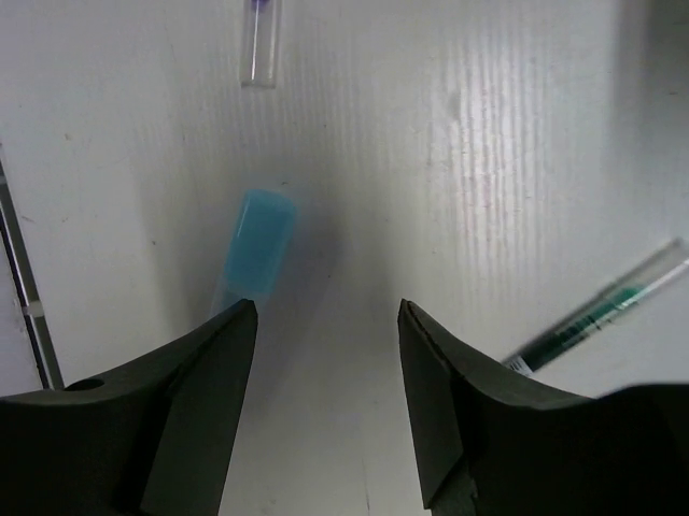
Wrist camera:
the depth at the light-blue marker located at (259, 242)? Roughly is fine. around 19 centimeters
How far does the camera sit from the spot at pixel (148, 56)? Roughly is fine. around 18 centimeters
Based on this photo, what's the distance between the light-blue marker located at (259, 242) and the dark teal pen located at (598, 316)? Roughly is fine. around 15 centimeters
How far away does the dark teal pen located at (598, 316) sit from the point where this was shot? Roughly is fine. around 18 centimeters
